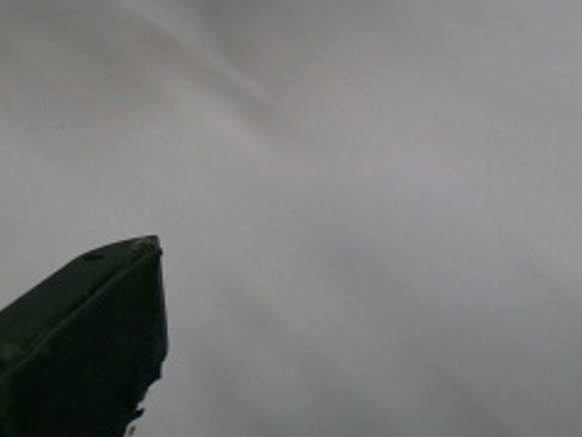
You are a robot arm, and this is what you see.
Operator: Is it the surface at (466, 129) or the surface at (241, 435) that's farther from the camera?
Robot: the surface at (466, 129)
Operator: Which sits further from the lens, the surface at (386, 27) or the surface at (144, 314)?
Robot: the surface at (386, 27)
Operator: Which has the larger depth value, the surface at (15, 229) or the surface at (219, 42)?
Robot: the surface at (219, 42)
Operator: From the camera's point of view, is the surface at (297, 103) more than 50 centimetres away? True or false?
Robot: false
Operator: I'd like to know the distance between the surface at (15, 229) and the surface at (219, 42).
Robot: 10.6 centimetres
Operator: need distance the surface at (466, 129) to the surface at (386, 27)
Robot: 6.9 centimetres
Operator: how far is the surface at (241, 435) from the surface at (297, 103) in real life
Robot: 11.8 centimetres
